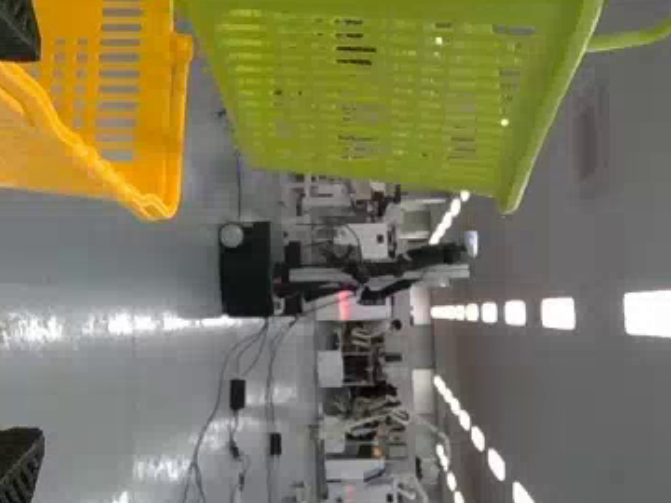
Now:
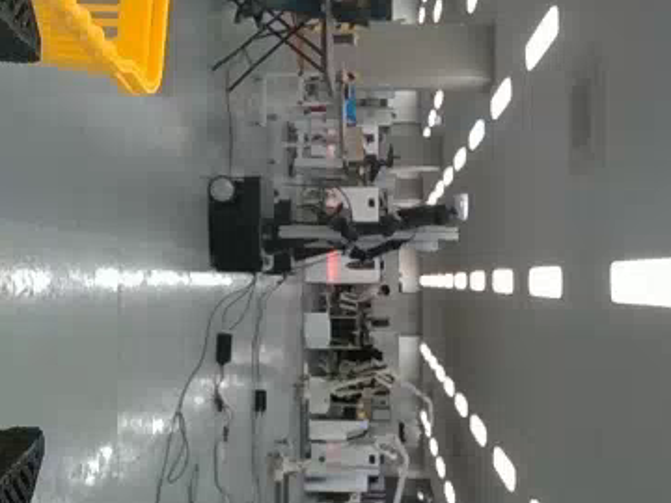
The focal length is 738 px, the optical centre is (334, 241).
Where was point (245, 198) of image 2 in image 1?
[255, 243]
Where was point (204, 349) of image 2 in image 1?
[218, 396]
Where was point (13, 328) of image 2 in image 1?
[28, 390]
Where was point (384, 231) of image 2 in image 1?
[395, 271]
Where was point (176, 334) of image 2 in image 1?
[189, 383]
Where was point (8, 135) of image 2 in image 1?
[20, 198]
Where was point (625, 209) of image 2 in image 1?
[635, 240]
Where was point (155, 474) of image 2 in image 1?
out of view
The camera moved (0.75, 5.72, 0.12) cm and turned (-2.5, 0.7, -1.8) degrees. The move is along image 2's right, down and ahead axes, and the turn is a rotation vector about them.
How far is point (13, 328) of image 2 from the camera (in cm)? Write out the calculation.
Match in image 1: (28, 390)
Lens distortion: small
Without the rotation = (28, 390) rotated by (2.5, -0.7, 1.8) degrees = (16, 348)
Disparity in y = 348 - 328 = 20 px
Pixels from centre = 348 - 241 = 107 px
Depth = (focal length × move down - pixels from centre × move ahead) / disparity = (738 × 5.72 - 107 × 0.12) / 20 = (4221.36 - 12.84) / 20 = 4208.52 / 20 = 210.4 cm
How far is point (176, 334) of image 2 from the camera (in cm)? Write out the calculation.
Match in image 1: (189, 383)
Lens distortion: small
Without the rotation = (189, 383) rotated by (2.5, -0.7, 1.8) degrees = (177, 345)
Disparity in y = 345 - 334 = 11 px
Pixels from centre = 345 - 241 = 104 px
Depth = (focal length × move down - pixels from centre × move ahead) / disparity = (738 × 5.72 - 104 × 0.12) / 11 = (4221.36 - 12.48) / 11 = 4208.88 / 11 = 382.6 cm
